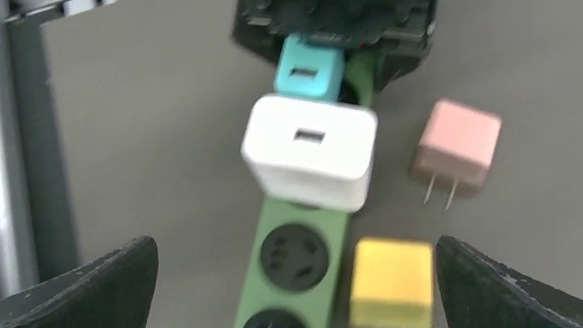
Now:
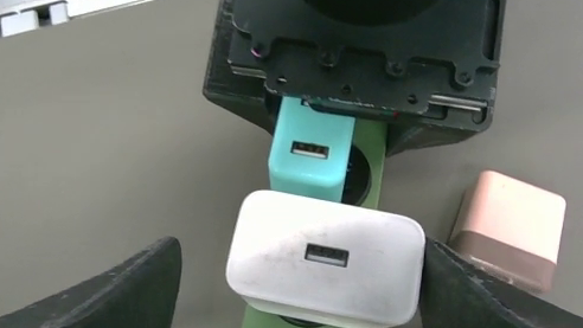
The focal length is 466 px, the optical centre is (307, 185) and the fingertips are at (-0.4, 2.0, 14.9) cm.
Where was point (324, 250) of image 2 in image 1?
[308, 133]
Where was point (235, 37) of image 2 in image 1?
out of view
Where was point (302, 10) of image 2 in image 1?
out of view
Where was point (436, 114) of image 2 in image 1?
[391, 46]
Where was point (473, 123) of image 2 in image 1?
[418, 51]
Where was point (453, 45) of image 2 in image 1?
out of view
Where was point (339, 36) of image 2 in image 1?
out of view
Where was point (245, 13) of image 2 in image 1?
out of view
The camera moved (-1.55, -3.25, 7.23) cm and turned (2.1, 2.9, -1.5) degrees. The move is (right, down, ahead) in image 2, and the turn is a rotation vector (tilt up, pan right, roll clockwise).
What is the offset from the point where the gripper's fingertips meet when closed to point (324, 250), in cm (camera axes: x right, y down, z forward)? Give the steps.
In image 1: (308, 133)
Lens distortion: small
Corrected for the turn = (308, 133) rotated by (-2.1, -2.9, 1.5) degrees = (286, 150)
Shift in y = 150 - 250 = -100 px
Pixels from centre = 150 - 185 = -35 px
Depth = (focal length · move down - pixels from centre · move ahead) / shift = (466 · (-3.25) - (-35) · 7.23) / (-100) = (-1514.5 - (-253.05)) / (-100) = -1261.45 / (-100) = 12.6 cm
Right of the camera = (x - centre x) · depth / focal length = (324 - 307) · 12.6 / 466 = 0.5 cm
Down from the camera = (y - centre y) · depth / focal length = (250 - 185) · 12.6 / 466 = 1.8 cm
From the fingertips = (right, down, depth) - fingertips = (0.5, 1.8, 12.6) - (-0.4, 2.0, 14.9) = (0.9, -0.2, -2.3) cm
Between the fingers? no
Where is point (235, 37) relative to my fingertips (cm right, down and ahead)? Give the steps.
In image 1: out of view, so can't triangulate
Depth ≈ 14.3 cm
Right of the camera = (x - centre x) · depth / focal length = (235 - 307) · 14.3 / 466 = -2.2 cm
Down from the camera = (y - centre y) · depth / focal length = (37 - 185) · 14.3 / 466 = -4.5 cm
From the fingertips = (right, down, depth) - fingertips = (-2.2, -4.5, 14.3) - (-0.4, 2.0, 14.9) = (-1.8, -6.5, -0.6) cm
Between the fingers? no
